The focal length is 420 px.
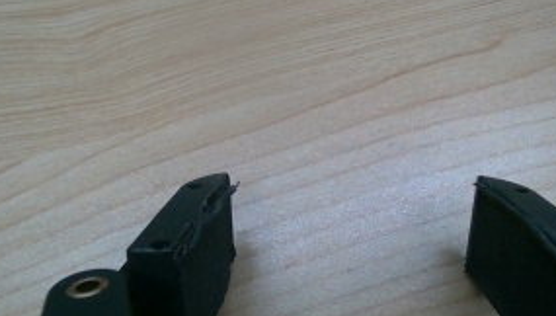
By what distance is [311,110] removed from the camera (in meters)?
0.134

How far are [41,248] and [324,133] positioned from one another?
83 millimetres

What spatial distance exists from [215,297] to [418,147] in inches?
2.92

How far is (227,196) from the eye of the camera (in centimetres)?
9.2

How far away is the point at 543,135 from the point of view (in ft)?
0.404

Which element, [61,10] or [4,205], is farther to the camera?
[61,10]

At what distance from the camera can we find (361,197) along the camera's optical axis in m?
0.116

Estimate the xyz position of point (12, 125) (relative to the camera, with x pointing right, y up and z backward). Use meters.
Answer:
(-0.081, 0.010, -0.137)

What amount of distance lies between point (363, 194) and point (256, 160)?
32 millimetres

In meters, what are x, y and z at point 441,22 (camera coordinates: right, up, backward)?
(0.060, 0.049, -0.152)

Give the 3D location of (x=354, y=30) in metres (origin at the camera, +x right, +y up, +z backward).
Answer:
(0.028, 0.046, -0.152)

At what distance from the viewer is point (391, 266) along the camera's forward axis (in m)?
0.105

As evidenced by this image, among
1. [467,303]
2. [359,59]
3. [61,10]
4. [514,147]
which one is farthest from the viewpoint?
[61,10]

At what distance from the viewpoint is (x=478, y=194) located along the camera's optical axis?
8.2cm

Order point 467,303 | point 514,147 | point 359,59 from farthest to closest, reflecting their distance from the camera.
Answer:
1. point 359,59
2. point 514,147
3. point 467,303

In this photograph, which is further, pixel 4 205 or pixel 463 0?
pixel 463 0

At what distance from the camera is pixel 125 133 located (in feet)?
0.436

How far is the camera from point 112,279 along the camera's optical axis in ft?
0.222

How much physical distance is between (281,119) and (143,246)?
72mm

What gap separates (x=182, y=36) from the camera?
0.510 ft

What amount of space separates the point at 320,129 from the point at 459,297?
0.061 m

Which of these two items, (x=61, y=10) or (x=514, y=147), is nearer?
(x=514, y=147)

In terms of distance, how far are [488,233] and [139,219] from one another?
0.285 feet
